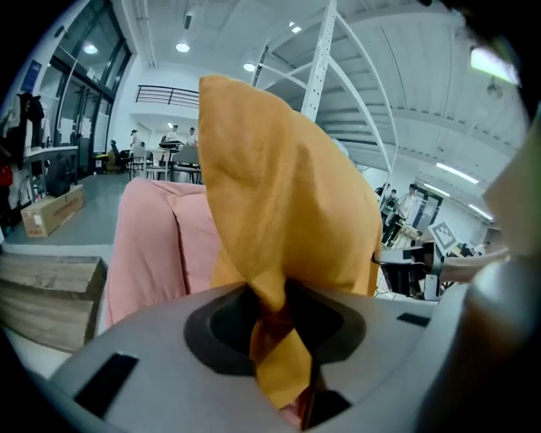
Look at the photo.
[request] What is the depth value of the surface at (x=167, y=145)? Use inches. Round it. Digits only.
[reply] 69
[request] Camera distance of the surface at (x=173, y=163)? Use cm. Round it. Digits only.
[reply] 158
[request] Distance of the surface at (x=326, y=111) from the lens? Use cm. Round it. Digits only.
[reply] 67
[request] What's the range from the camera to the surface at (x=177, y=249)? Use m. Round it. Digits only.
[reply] 0.24
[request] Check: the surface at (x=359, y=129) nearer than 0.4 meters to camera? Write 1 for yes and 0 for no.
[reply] 0
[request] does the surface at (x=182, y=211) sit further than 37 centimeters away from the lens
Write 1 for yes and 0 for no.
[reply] 0
